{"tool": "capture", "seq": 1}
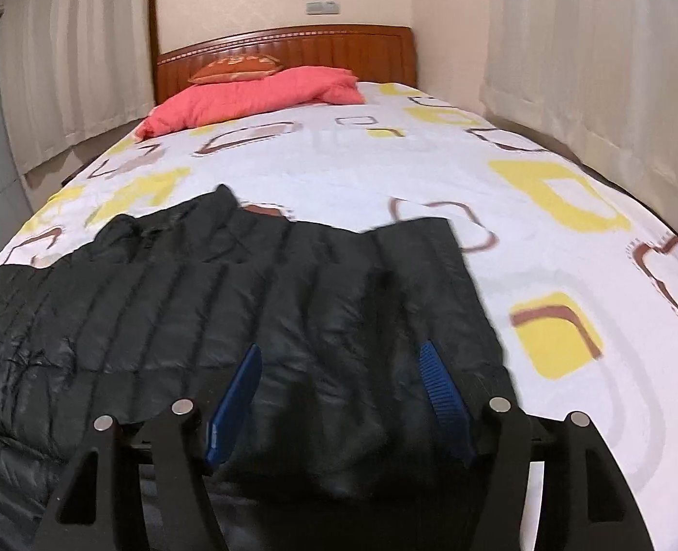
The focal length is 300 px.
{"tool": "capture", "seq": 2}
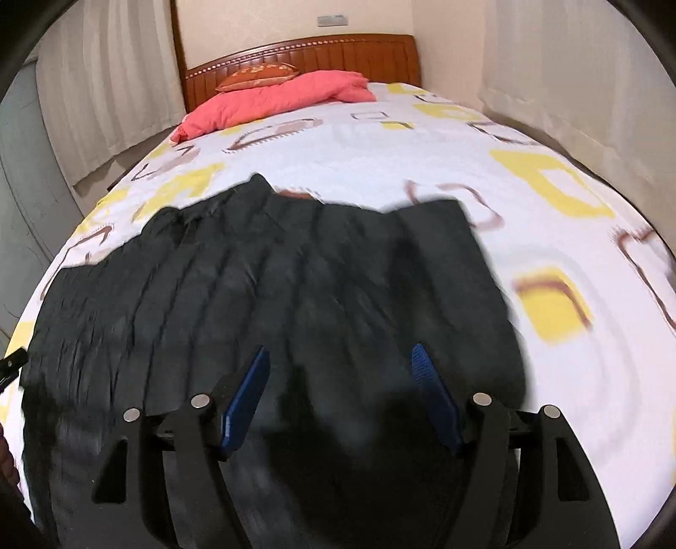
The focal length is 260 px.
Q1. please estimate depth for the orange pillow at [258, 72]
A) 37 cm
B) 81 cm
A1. B

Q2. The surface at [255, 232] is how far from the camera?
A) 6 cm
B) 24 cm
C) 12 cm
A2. B

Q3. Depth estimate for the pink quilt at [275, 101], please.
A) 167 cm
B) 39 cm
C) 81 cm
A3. C

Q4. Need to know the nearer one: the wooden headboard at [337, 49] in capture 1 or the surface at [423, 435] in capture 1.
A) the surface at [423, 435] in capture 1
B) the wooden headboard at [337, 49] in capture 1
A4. A

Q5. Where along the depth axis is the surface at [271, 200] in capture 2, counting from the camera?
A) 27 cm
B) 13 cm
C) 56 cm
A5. A

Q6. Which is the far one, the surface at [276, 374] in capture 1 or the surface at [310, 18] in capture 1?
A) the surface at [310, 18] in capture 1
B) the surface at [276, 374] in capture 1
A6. A

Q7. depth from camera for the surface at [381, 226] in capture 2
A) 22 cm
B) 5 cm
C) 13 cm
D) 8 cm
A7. A

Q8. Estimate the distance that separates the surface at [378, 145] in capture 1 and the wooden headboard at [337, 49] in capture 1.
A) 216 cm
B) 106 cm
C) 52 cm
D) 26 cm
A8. B

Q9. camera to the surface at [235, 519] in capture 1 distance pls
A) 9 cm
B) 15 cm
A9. A

